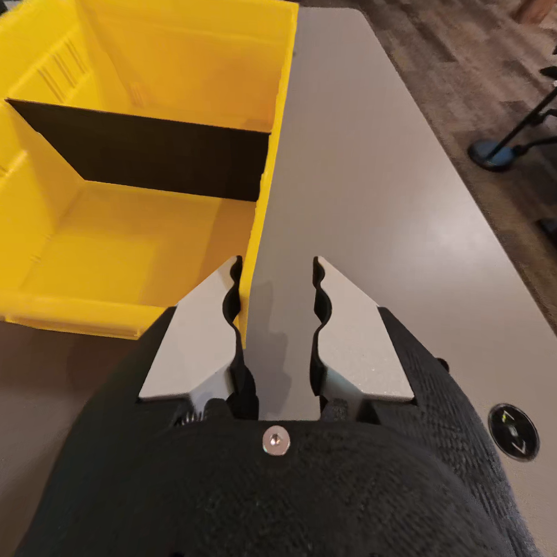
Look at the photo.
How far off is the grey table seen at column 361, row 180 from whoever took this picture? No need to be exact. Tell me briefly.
Estimated at 0.27 m.

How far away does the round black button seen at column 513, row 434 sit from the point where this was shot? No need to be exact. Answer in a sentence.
I'd say 0.17 m.

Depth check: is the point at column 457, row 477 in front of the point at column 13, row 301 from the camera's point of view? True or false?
True

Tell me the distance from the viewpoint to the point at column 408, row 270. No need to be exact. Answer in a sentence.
That's 0.22 m.

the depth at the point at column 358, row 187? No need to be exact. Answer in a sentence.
It's roughly 0.26 m from the lens.

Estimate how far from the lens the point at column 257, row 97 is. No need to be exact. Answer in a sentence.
I'd say 0.26 m.

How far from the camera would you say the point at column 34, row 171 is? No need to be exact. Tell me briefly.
0.19 m or so.

